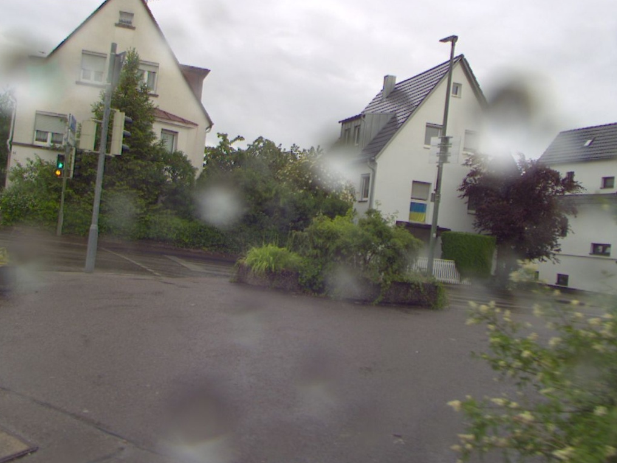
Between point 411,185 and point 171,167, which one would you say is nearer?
point 171,167

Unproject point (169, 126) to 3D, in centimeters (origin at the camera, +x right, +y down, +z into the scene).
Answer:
(-619, -446, 2620)

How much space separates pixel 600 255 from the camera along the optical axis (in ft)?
121

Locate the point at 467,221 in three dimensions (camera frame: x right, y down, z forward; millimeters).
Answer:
(8209, -486, 31799)

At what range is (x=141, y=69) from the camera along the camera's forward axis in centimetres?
2627

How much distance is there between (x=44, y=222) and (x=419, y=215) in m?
18.1

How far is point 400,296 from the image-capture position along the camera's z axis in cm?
1217

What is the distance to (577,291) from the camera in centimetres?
3860

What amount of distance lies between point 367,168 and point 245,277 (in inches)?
766

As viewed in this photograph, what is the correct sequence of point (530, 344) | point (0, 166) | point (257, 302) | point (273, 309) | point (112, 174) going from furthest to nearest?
point (0, 166) → point (112, 174) → point (257, 302) → point (273, 309) → point (530, 344)

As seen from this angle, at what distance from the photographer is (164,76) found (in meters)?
26.5

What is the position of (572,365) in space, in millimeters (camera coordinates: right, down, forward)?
(2963, 1447, 6991)

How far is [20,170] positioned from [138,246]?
523 centimetres

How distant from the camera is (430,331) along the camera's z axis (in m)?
8.26

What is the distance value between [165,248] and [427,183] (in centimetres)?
1419

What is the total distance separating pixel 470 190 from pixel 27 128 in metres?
20.9

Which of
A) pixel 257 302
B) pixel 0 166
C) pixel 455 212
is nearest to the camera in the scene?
pixel 257 302

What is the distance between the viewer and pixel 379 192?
3009 cm

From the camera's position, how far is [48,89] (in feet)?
81.6

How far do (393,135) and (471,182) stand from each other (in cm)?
434

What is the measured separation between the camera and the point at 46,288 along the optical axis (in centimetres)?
847

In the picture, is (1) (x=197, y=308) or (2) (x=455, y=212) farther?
(2) (x=455, y=212)

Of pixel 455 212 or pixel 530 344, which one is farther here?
pixel 455 212
